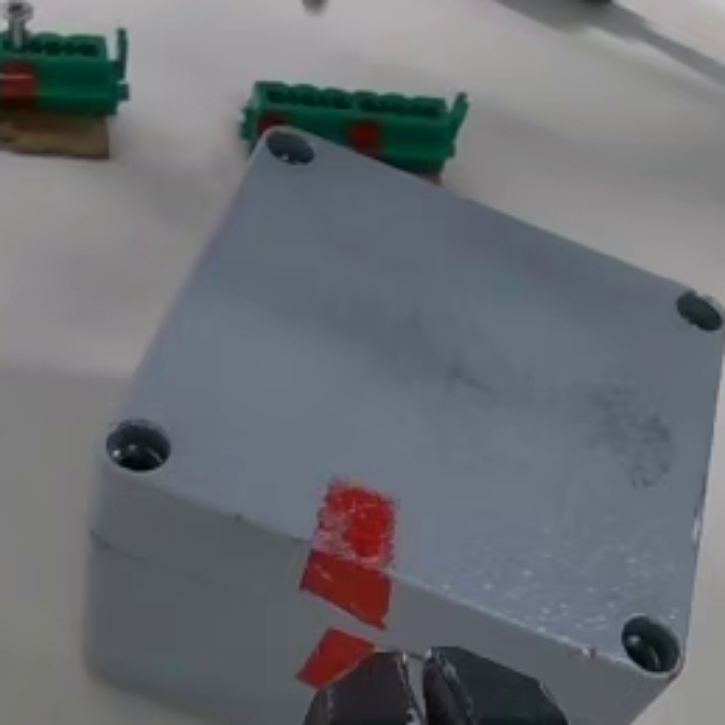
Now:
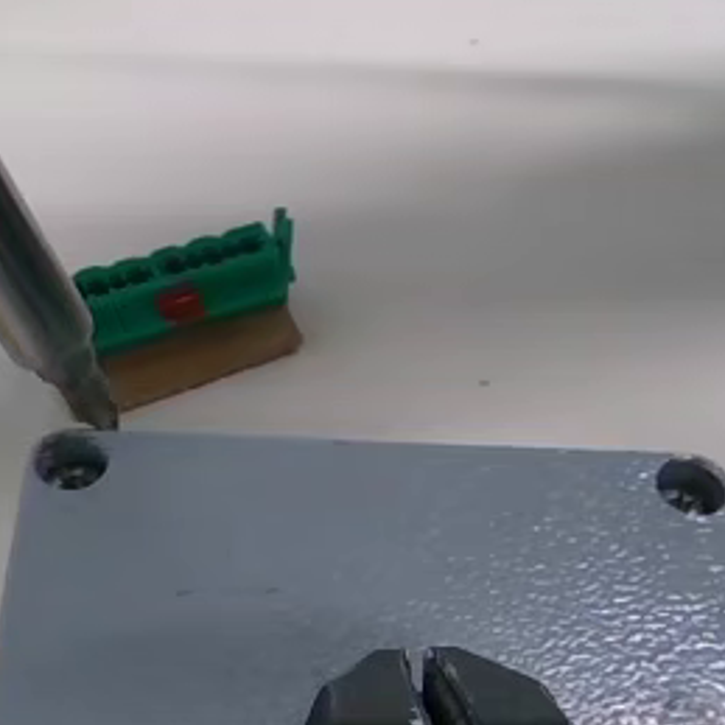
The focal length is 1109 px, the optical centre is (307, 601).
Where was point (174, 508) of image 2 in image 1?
[349, 209]
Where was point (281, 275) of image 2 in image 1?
[445, 145]
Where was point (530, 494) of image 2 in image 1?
[587, 288]
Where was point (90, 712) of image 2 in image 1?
[259, 302]
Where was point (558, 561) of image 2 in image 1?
[591, 332]
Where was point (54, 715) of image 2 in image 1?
[236, 296]
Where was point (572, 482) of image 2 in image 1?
[618, 292]
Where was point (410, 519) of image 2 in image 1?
[501, 273]
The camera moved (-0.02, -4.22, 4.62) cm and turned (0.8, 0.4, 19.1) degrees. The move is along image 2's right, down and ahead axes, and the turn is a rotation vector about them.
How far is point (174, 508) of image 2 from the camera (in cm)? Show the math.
Match in image 1: (349, 209)
Lens distortion: small
With the camera's turn undone = (349, 209) rotated by (-0.8, -0.4, -19.1) degrees = (214, 235)
Disparity in y = 235 − 508 = -273 px
Pixels from centre = 235 − 601 = -366 px
Depth = (focal length × move down − pixels from centre × move ahead) / disparity = (1109 × (-4.22) − (-366) × 4.62) / (-273) = (-4679.98 − (-1690.92)) / (-273) = -2989.06 / (-273) = 10.9 cm
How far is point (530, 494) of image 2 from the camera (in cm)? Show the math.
Match in image 1: (587, 288)
Lens distortion: small
With the camera's turn undone = (587, 288) rotated by (-0.8, -0.4, -19.1) degrees = (463, 232)
Disparity in y = 232 − 494 = -262 px
Pixels from centre = 232 − 601 = -369 px
Depth = (focal length × move down − pixels from centre × move ahead) / disparity = (1109 × (-4.22) − (-369) × 4.62) / (-262) = (-4679.98 − (-1704.78)) / (-262) = -2975.2 / (-262) = 11.4 cm
